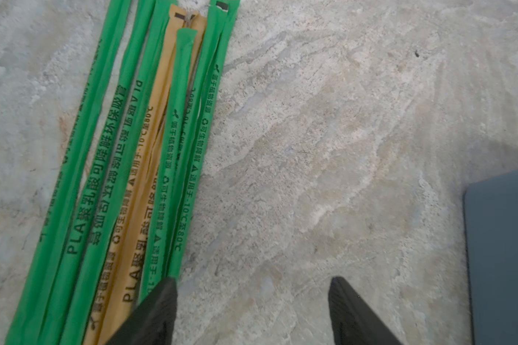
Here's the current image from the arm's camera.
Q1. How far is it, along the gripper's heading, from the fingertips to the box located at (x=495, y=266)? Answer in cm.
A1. Around 4.6 cm to go.

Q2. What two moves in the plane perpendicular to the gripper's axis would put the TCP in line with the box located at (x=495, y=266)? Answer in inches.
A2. Go 6.0 in right and 1.9 in down.

